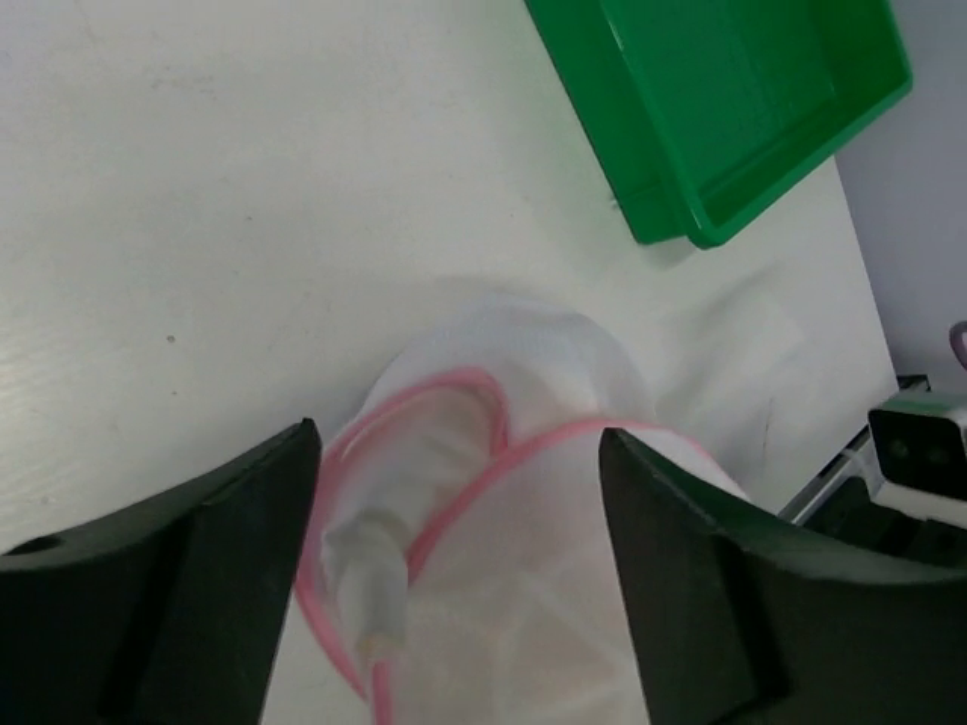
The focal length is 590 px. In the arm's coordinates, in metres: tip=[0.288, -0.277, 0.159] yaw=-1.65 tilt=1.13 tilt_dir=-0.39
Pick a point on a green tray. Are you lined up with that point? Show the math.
Green tray: at (710, 101)
Going straight down, the gripper lands at: (293, 443)
Gap right in the image ≈ 0.307 m
Gap up in the image ≈ 0.278 m
Image right, in the arm's axes = (cos(yaw), sin(yaw)) = (cos(-1.65), sin(-1.65)) = (-0.079, -0.997)
Image up, in the arm's axes = (-sin(yaw), cos(yaw)) = (0.997, -0.079)
Move = gap right × image right + gap up × image up = 0.307 × (-0.079, -0.997) + 0.278 × (0.997, -0.079) = (0.253, -0.328) m
New position = tip + move = (0.288, -0.277) + (0.253, -0.328) = (0.541, -0.605) m
Distance to move = √(0.253² + (-0.328)²) = 0.414 m
Lined up (within 0.02 m)? 0.414 ≥ 0.02, so no
